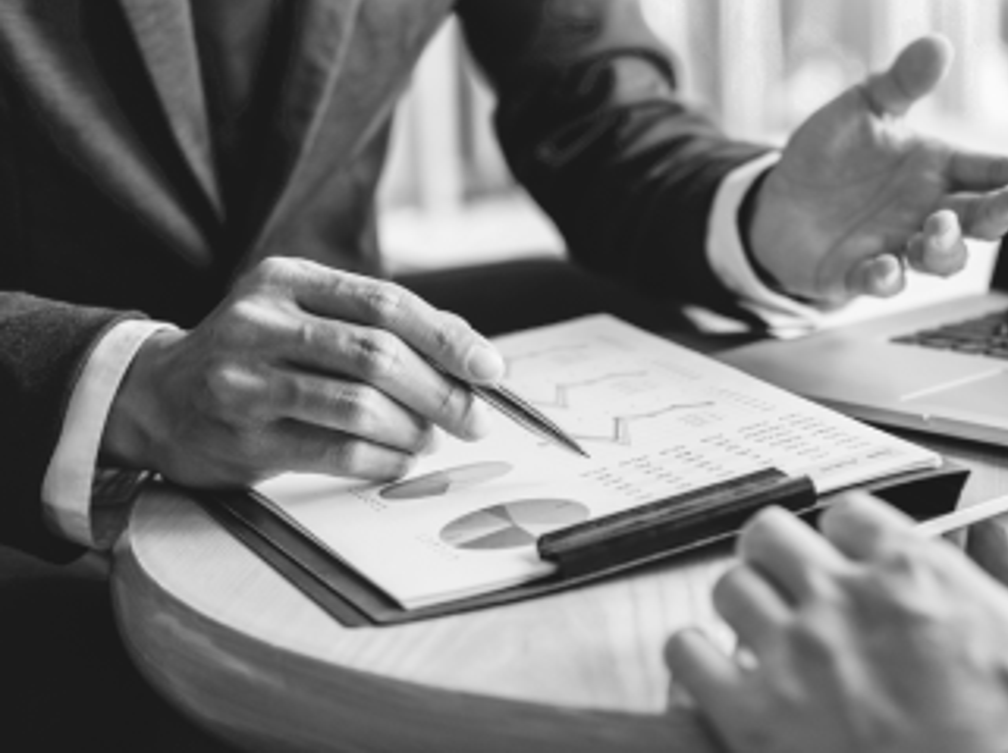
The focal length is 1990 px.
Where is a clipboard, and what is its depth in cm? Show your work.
Location: (384, 613)
Endpoints: (259, 556), (956, 500)
Span in the image = √((956 - 259)² + (556 - 500)²) = 699 px
Actual span ≈ 27.7 cm
Depth = focal length · actual span / span in the image = 1990 · 27.7 / 699 = 78.9 cm
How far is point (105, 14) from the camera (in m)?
1.15
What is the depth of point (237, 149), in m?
1.25
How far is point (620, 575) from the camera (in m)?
0.77
